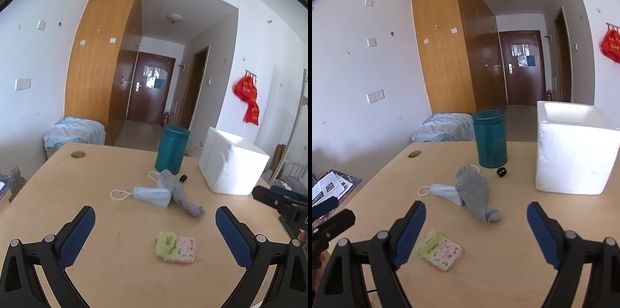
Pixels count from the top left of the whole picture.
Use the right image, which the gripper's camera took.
Q: Estimate the true distance between the teal canister @ (491, 139) and the grey sock @ (475, 196). I need it in mm. A rough figure will do.
A: ~154 millimetres
Q: Of the surface at (359, 148) and the grey sock @ (475, 196), which is a longer way from the camera?
A: the surface at (359, 148)
Q: Which of the surface at (503, 199) and the teal canister @ (491, 139) is the camera farther from?
A: the teal canister @ (491, 139)
Q: Camera distance of the light blue face mask @ (445, 192) (mm)? A rough figure will do.
A: ~322 millimetres
